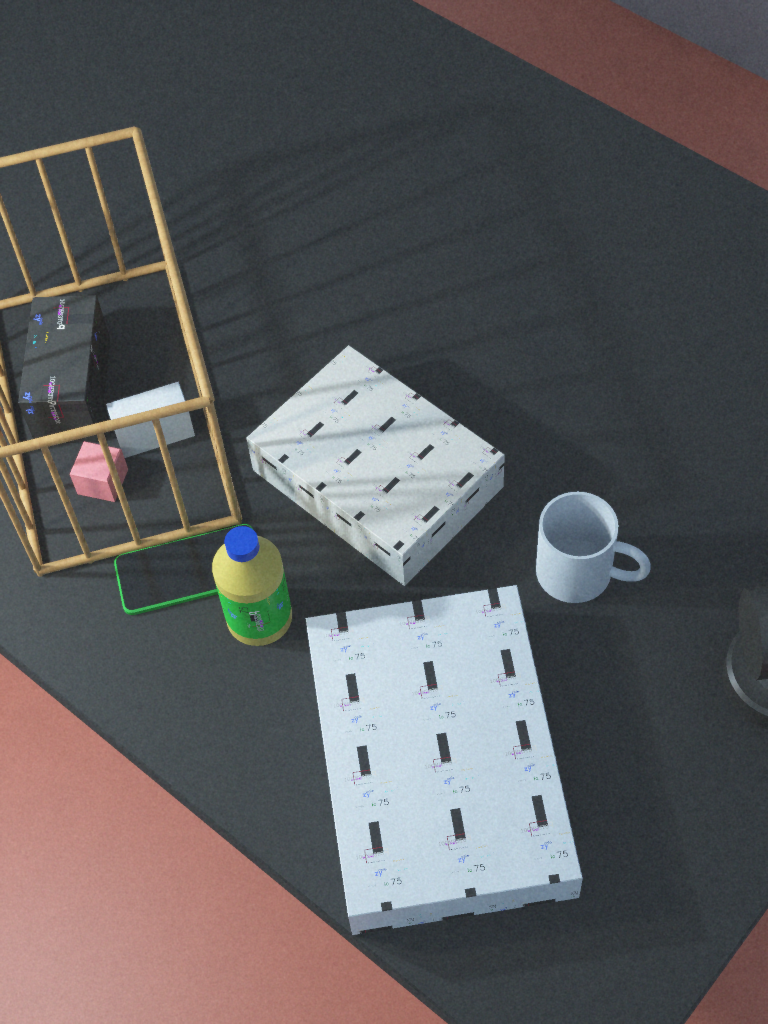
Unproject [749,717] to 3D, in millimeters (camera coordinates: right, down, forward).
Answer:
(336, 189, 1473)

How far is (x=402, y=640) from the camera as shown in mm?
1483

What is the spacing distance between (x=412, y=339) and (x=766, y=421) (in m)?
0.38

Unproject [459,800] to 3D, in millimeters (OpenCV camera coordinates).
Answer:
(66, 252, 1399)

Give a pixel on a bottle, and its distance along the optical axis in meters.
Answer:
(252,587), 1.457 meters

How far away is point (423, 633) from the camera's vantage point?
148.6cm

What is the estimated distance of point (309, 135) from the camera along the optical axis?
6.215 ft

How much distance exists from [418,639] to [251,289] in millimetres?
501

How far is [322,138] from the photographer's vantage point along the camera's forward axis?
1.89 metres

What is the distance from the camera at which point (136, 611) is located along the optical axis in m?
1.56

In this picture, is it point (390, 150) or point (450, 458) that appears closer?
point (450, 458)

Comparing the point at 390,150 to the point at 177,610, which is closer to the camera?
the point at 177,610

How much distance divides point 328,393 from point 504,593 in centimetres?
28.5

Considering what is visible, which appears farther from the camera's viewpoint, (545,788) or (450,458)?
(450,458)

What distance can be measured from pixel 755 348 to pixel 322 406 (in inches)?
18.51

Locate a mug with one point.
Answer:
[581,536]

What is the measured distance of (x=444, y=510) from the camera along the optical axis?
5.067ft

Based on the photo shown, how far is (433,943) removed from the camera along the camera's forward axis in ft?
4.56

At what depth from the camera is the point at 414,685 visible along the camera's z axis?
57.43 inches
